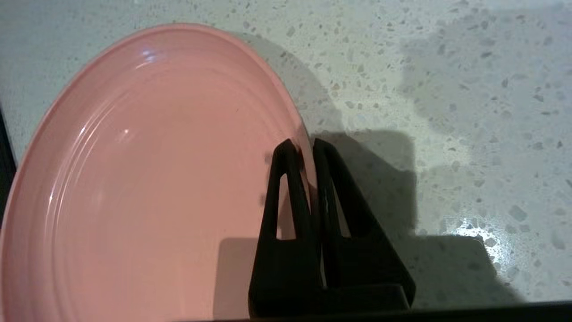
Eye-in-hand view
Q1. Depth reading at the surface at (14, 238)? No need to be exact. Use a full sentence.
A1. The surface at (14, 238) lies at roughly 18 cm from the camera.

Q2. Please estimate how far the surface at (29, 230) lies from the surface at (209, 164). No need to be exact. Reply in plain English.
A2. Straight-line distance, the surface at (29, 230) to the surface at (209, 164): 13 cm.

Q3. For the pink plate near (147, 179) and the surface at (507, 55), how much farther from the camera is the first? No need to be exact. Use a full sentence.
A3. Relative to the camera, the pink plate near (147, 179) is deeper than the surface at (507, 55) by 7 cm.

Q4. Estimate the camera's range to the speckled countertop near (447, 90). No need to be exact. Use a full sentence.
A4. Relative to the camera, the speckled countertop near (447, 90) sits at a depth of 13 cm.

